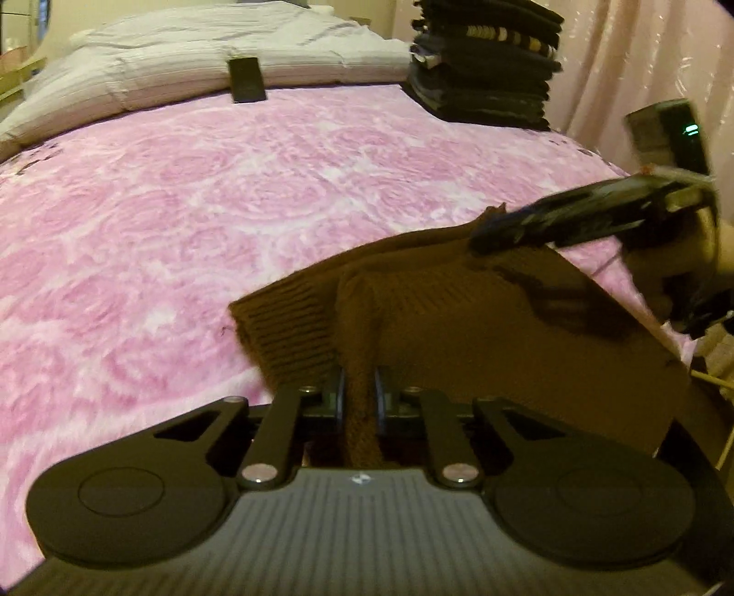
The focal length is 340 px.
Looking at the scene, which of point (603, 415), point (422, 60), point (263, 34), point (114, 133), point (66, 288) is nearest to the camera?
point (603, 415)

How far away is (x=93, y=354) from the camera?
17.2cm

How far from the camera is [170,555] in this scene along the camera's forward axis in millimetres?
34

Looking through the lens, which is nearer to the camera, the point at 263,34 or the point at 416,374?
the point at 416,374

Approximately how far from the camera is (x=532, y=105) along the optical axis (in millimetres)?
668

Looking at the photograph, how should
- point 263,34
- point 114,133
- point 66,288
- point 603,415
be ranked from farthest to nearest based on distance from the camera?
point 263,34, point 114,133, point 66,288, point 603,415

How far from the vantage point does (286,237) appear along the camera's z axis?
11.38 inches

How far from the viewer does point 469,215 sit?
0.360 metres

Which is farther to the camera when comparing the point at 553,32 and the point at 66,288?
the point at 553,32

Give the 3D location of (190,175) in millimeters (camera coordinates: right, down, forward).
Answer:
(-196, -138, 352)

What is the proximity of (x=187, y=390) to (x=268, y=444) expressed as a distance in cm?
12.4

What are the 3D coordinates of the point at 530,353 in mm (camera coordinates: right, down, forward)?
(97, 34, 174)

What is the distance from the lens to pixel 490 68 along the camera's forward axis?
59.7 cm

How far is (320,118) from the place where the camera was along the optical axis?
542 mm

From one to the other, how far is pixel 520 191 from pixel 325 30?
99.5cm

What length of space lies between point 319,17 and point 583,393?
4.818ft

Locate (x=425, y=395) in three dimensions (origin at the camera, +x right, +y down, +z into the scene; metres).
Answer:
(0.019, 0.029, 0.094)

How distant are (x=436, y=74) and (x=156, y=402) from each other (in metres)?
0.789

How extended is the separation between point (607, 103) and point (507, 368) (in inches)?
55.96

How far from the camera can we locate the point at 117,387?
0.523 feet

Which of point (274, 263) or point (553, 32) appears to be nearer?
point (274, 263)

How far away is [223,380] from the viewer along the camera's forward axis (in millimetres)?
176

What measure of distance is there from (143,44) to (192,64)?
18.78 inches
